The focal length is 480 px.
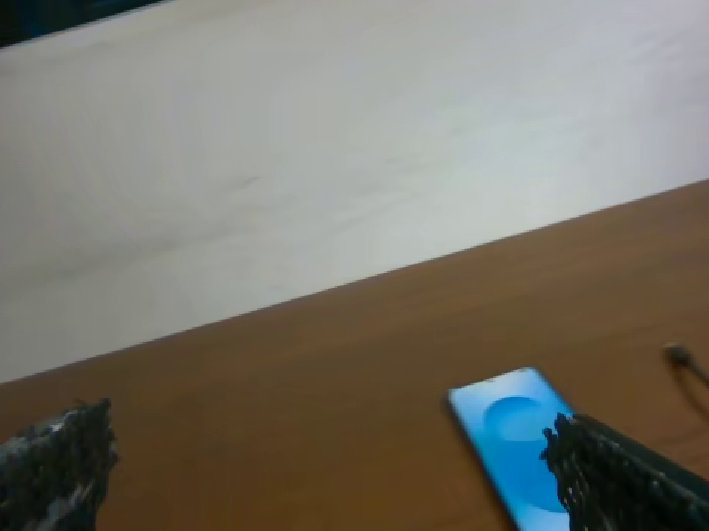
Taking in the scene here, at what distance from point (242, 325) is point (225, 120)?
252mm

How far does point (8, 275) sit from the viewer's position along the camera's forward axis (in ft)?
1.92

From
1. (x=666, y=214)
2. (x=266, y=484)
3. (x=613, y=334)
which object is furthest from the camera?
(x=666, y=214)

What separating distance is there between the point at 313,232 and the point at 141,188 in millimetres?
217

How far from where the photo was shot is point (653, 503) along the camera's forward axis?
0.232 feet

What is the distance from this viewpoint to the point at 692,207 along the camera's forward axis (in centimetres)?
59.6

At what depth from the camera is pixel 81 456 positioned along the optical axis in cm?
8.4

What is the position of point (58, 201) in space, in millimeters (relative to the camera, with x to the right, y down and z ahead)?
(-356, -77, 563)

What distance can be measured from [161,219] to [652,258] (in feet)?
1.84

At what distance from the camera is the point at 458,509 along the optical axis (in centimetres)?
29.9

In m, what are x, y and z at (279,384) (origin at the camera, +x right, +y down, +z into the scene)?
(-0.074, 0.117, 0.471)

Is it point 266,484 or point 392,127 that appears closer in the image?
point 266,484

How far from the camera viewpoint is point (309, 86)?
554 mm

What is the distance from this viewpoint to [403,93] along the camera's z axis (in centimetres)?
57.0

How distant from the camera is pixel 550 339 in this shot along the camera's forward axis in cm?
42.9

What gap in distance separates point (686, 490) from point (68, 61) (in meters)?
0.63

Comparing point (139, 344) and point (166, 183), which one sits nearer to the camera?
point (166, 183)

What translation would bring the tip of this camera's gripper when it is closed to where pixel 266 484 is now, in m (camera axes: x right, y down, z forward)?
(-0.062, 0.130, 0.261)

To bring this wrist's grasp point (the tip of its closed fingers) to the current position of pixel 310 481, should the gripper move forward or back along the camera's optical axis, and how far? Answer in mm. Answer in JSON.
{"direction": "forward", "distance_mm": 252}

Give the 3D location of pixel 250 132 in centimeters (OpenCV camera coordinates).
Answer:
(-12.3, -15.8, 56.4)

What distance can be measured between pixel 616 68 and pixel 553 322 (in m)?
0.35

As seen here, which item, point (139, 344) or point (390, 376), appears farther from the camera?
point (139, 344)

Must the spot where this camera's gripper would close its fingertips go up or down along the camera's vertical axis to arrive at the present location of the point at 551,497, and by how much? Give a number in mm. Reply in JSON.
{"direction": "down", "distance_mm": 103}

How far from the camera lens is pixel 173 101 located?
0.54 meters

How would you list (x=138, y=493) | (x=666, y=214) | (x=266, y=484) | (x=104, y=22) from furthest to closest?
1. (x=666, y=214)
2. (x=104, y=22)
3. (x=138, y=493)
4. (x=266, y=484)

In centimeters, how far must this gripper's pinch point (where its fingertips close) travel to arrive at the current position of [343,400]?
33.9

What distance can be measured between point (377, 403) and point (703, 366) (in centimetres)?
24.6
